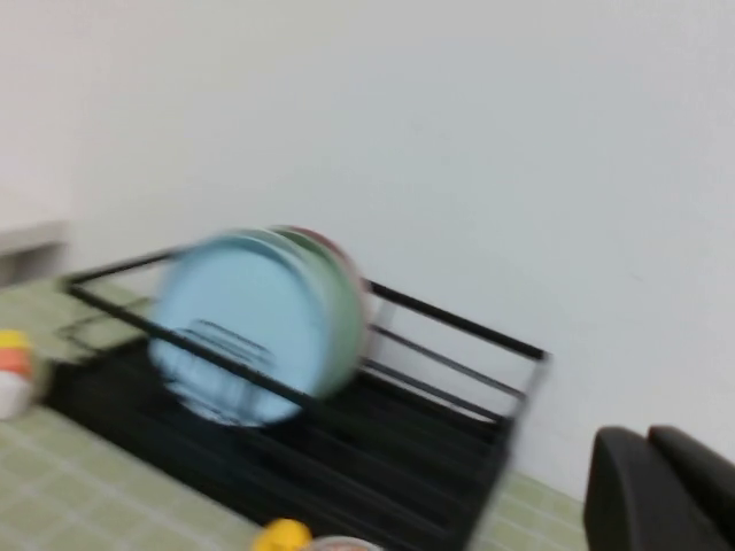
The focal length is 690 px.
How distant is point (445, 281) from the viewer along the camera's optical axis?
2.503 feet

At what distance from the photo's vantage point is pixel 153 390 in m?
0.681

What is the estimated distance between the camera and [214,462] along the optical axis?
24.10 inches

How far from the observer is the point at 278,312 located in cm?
67.2

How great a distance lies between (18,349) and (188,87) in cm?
35.9

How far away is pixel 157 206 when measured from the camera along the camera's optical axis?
88.8 centimetres

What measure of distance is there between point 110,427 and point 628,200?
523 mm

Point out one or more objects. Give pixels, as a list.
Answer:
- rack (379, 441)

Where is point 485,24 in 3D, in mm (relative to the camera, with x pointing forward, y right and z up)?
(671, 115, 255)

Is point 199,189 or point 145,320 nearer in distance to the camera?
point 145,320

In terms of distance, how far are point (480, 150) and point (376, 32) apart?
162 mm

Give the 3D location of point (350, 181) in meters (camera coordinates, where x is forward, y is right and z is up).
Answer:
(0.775, -0.016, 0.121)

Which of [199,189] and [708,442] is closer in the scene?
[708,442]

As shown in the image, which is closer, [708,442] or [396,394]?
[708,442]

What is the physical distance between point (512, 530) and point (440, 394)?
0.184 meters

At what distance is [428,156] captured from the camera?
2.400ft

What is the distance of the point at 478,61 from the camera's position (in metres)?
0.684

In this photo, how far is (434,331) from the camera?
0.795m
